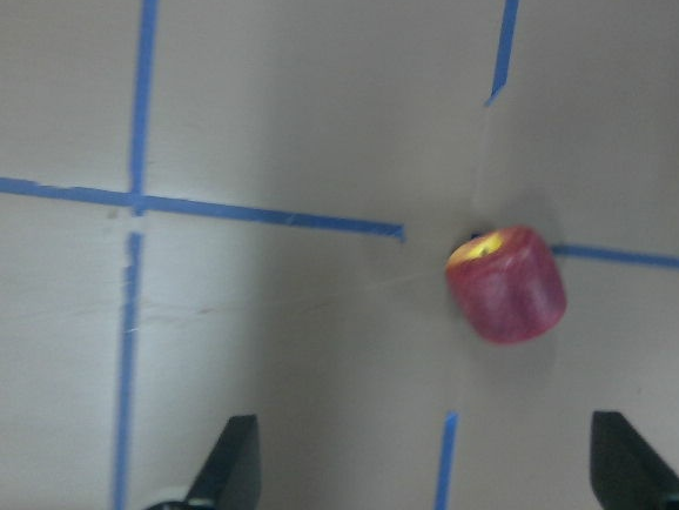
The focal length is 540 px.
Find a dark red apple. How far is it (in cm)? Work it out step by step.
Pixel: (502, 274)
Endpoints: (486, 233), (527, 339)
Size in pixels = √((527 − 486)² + (339 − 233)²) = 114 px
Real size ≈ 7.5 cm
Distance from the camera = focal length × real size ÷ size in pixels = 540 × 7.5 ÷ 114 = 35.5 cm
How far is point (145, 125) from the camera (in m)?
0.37
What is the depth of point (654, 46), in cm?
40.7
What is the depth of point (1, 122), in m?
0.35
